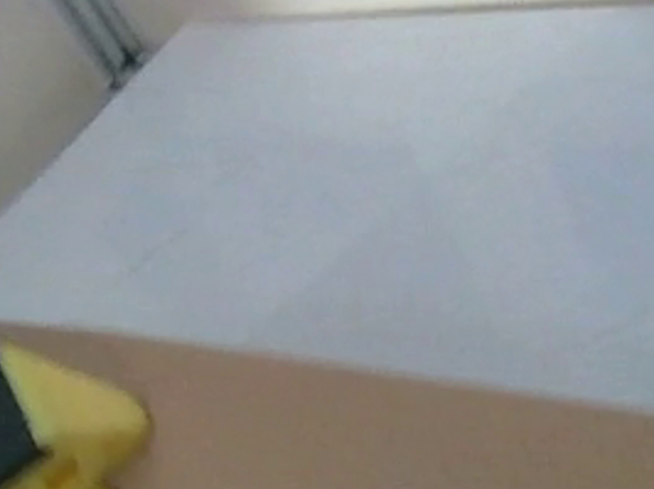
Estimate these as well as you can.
closer to camera: point (320, 205) or point (274, 13)?
=> point (320, 205)
Would point (193, 195) be more than 100 cm from the camera in this shot? (Y/N)
=> N
How far does point (414, 82) lie from the point of view of this shot (centimeters)?
=> 62.0
Where along the depth axis is point (52, 224), counting from the camera (centimeters)?
=> 69.3
Depth of point (151, 28) from the viewer (centimeters)?
=> 87.7
how far apart point (52, 224) and point (151, 28)
Give it in centimeters.
=> 26.0
Compute the depth of point (333, 337) in camera coordinates. Give it in centimeters.
=> 48.3
